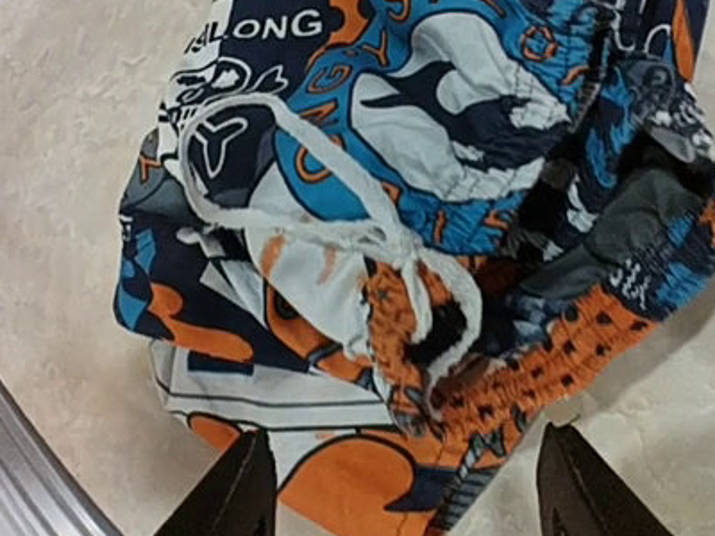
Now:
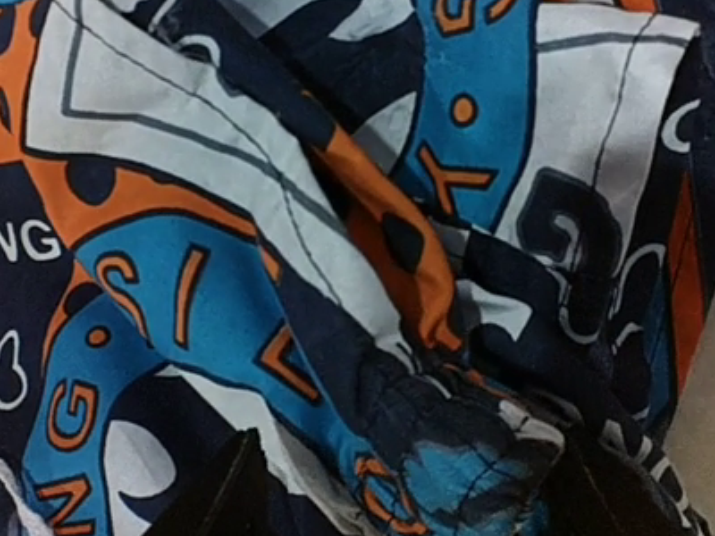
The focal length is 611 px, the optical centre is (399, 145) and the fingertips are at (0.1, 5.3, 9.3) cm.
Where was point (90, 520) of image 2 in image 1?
[334, 119]
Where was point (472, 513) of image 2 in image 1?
[576, 20]
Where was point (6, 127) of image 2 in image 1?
out of view
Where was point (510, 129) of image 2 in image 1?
out of view
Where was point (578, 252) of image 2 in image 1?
[622, 1]
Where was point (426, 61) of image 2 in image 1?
out of view
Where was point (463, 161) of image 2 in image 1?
out of view
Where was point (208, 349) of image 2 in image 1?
out of view
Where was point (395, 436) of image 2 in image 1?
out of view
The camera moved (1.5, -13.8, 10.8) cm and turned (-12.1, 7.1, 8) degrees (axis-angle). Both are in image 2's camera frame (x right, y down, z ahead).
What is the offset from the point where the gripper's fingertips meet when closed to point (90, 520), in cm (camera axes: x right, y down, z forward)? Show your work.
Match in image 1: (334, 119)
Lens distortion: too large to triangulate
Estimated depth ≈ 10.9 cm
Right of the camera ≈ -7.1 cm
Down from the camera ≈ 8.6 cm
Offset = (right, down, depth) − fingertips = (-7.1, 8.6, 10.9) − (0.1, 5.3, 9.3) = (-7.2, 3.3, 1.6) cm
Between the fingers? no
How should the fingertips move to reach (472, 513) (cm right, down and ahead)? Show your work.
Match in image 1: (576, 20)
Lens distortion: too large to triangulate
Estimated depth ≈ 7.5 cm
Right of the camera ≈ 1.0 cm
Down from the camera ≈ 5.2 cm
Offset = (right, down, depth) − fingertips = (1.0, 5.2, 7.5) − (0.1, 5.3, 9.3) = (0.9, -0.1, -1.8) cm
Between the fingers? yes
